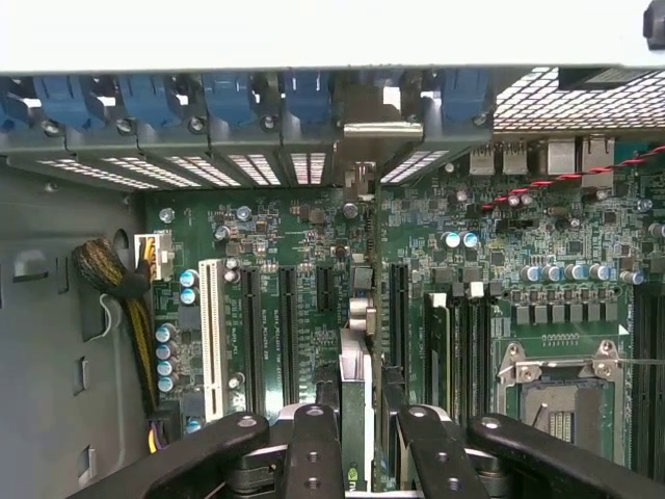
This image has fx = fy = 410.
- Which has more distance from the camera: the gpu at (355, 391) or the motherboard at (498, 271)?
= motherboard
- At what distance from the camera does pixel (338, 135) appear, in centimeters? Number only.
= 11.7
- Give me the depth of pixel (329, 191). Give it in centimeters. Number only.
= 22.5
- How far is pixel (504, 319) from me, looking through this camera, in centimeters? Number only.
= 23.2
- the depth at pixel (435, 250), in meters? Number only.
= 0.228
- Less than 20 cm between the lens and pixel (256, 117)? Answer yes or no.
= yes
